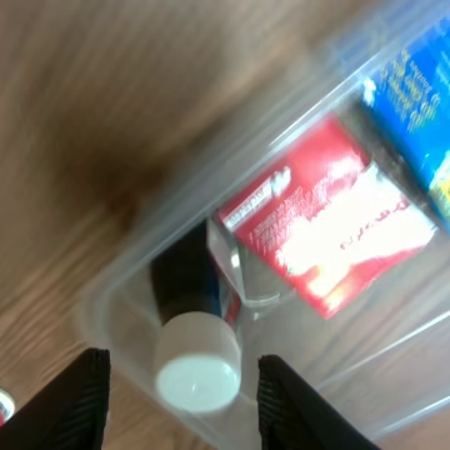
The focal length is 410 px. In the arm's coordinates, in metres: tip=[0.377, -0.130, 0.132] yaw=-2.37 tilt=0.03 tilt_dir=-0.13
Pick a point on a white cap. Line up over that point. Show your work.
White cap: at (198, 351)
Going straight down, the gripper lands at: (184, 179)
Gap right in the image ≈ 0.005 m
Gap up in the image ≈ -0.020 m
Image right, in the arm's axes = (cos(yaw), sin(yaw)) = (cos(-2.37), sin(-2.37)) = (-0.717, -0.697)
Image up, in the arm's axes = (-sin(yaw), cos(yaw)) = (0.697, -0.717)
Move = gap right × image right + gap up × image up = 0.005 × (-0.717, -0.697) + (-0.020) × (0.697, -0.717) = (-0.018, 0.011) m
Target = tip + move = (0.377, -0.130) + (-0.018, 0.011) = (0.359, -0.119) m
Distance to move = √((-0.018)² + 0.011²) = 0.021 m
Lined up already (within 0.02 m)? 0.021 ≥ 0.02, so no
